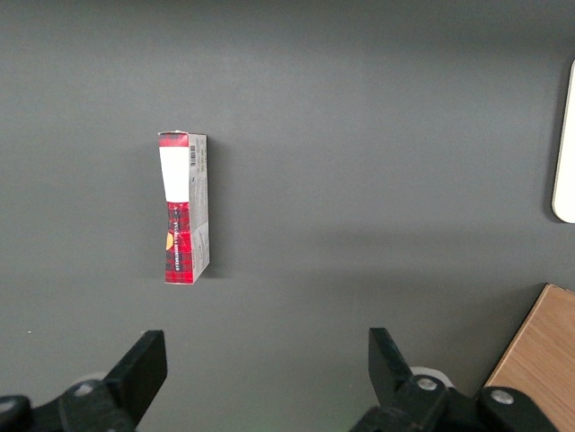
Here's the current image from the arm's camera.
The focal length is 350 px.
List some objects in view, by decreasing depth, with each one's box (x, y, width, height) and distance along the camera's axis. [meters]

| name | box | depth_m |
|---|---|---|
| brown wooden board | [486, 284, 89, 148] | 0.542 |
| red and white box | [158, 130, 51, 154] | 0.434 |

